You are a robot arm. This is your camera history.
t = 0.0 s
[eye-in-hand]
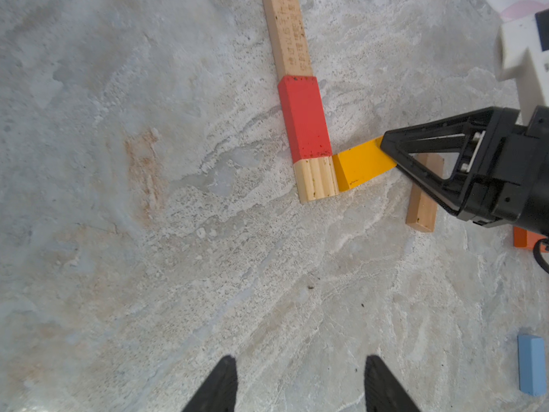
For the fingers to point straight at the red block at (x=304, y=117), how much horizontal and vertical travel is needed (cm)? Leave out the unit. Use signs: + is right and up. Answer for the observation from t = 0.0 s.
0.1, 5.7
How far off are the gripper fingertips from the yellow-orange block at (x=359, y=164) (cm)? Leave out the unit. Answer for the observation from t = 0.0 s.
16.4
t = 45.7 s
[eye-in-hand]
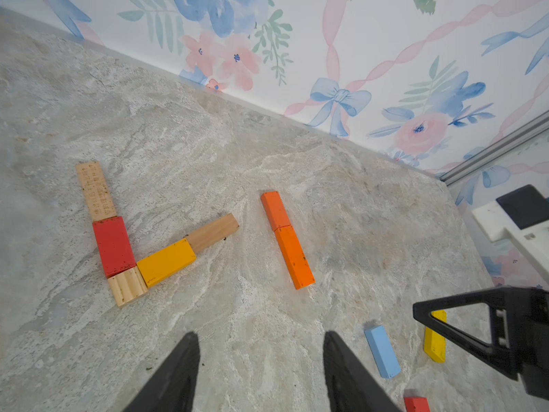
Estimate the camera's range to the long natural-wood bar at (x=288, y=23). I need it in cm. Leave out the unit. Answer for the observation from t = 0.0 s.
20.6
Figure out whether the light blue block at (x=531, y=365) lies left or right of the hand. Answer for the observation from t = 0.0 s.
right
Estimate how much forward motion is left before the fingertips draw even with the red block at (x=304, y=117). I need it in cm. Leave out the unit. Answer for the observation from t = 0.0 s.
15.0
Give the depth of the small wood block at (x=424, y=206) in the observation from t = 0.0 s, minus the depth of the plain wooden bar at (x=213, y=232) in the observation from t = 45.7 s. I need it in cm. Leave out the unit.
-5.2
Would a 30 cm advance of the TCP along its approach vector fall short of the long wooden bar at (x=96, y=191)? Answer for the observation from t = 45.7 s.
No
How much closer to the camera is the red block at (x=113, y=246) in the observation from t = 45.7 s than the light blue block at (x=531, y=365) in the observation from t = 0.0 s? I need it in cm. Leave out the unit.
6.6
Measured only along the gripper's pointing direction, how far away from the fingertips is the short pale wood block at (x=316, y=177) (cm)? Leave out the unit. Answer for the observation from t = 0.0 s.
13.2
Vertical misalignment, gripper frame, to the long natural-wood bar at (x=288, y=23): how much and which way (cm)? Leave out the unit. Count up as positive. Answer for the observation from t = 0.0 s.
11.7
